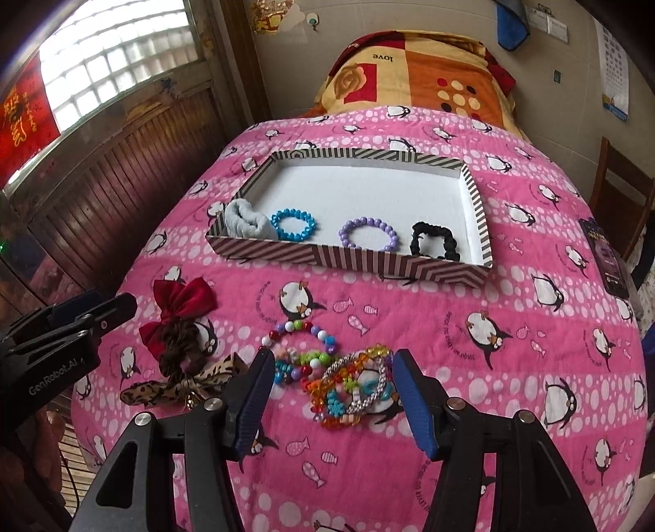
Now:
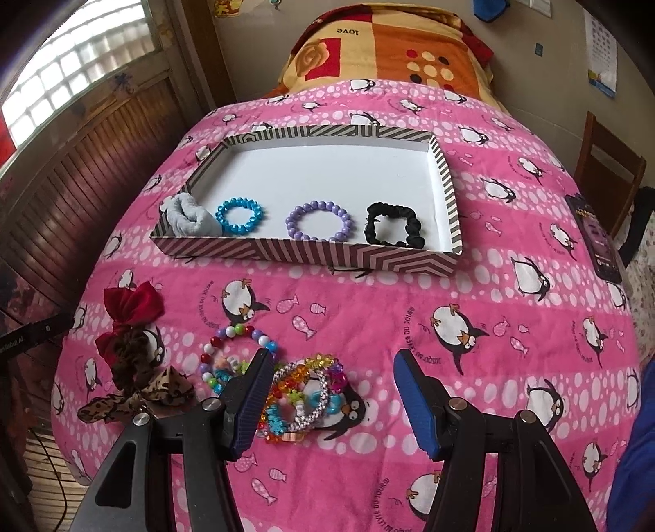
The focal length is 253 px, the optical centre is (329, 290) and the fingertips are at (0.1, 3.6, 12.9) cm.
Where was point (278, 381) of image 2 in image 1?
[336, 370]
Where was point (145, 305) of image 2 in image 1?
[197, 299]
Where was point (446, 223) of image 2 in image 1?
[477, 242]
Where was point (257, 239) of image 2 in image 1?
[319, 245]
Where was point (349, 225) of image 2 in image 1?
[396, 240]
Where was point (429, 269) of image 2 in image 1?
[464, 280]
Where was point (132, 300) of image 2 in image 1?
[184, 293]
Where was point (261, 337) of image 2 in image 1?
[320, 332]
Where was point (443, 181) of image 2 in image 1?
[475, 206]
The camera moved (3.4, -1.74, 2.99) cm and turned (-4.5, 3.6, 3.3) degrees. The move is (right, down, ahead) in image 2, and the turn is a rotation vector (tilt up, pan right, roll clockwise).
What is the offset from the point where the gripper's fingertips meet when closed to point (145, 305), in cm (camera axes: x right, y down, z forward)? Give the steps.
In image 1: (197, 299)
Lens distortion: too large to triangulate
Estimated depth ≈ 21.7 cm
Right of the camera ≈ -19.7 cm
Down from the camera ≈ 1.7 cm
Offset = (right, down, depth) − fingertips = (-19.7, 1.7, 21.7) − (0.1, 3.6, 12.9) = (-19.8, -1.9, 8.8) cm
If I closed now, would that point be between the fingertips? no
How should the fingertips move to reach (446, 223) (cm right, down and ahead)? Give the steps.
In image 1: (477, 242)
Lens distortion: too large to triangulate
Estimated depth ≈ 22.4 cm
Right of the camera ≈ 11.5 cm
Down from the camera ≈ -6.6 cm
Offset = (right, down, depth) − fingertips = (11.5, -6.6, 22.4) − (0.1, 3.6, 12.9) = (11.4, -10.2, 9.5) cm
If I closed now, would that point be between the fingertips? no
